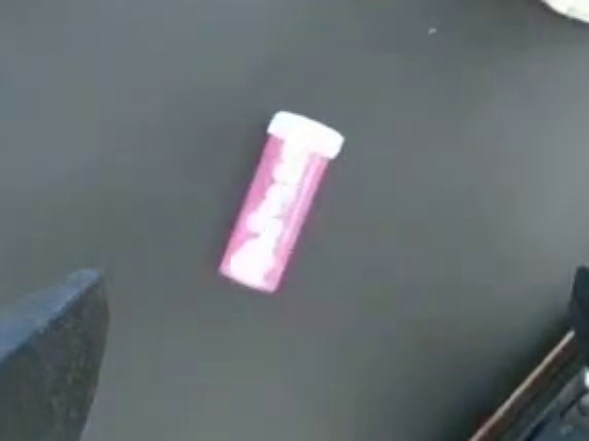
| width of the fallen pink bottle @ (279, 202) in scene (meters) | 0.024 |
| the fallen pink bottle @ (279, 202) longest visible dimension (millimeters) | 65 |
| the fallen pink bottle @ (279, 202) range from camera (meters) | 0.251 |
